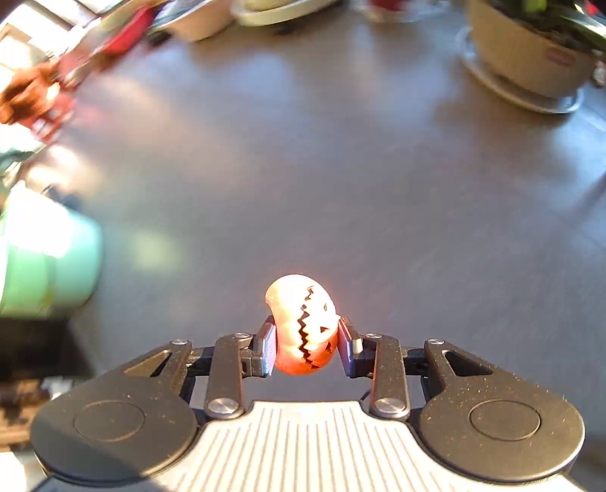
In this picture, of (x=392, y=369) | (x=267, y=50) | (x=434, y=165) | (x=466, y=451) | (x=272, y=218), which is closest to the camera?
(x=466, y=451)

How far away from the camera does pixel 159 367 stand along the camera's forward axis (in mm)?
72

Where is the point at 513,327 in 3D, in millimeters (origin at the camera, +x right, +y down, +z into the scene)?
(157, 54, 168)

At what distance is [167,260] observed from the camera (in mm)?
276

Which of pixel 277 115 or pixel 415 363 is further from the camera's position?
pixel 277 115

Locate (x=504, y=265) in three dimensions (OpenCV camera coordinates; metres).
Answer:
(0.153, 0.008, 0.180)

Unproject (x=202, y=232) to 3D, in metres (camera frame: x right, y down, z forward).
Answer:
(-0.102, -0.023, 0.267)

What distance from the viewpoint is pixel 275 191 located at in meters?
0.249

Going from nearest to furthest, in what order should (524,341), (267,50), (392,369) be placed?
(392,369) → (524,341) → (267,50)

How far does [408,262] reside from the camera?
204 millimetres

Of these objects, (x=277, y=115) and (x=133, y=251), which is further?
(x=133, y=251)

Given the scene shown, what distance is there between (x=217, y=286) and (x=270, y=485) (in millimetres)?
226

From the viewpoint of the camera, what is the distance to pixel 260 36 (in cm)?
31.4

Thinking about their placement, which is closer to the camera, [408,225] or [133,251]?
[408,225]

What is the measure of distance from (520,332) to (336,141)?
0.224 meters

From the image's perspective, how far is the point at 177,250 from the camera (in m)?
0.273

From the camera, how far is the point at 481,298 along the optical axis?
182 mm

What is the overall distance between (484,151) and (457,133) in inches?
1.16

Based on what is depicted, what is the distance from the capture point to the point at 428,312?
0.192 m

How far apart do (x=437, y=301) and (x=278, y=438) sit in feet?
0.583

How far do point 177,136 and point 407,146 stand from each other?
0.275 metres

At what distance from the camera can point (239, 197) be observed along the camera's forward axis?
0.260m

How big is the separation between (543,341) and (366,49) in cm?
33.3
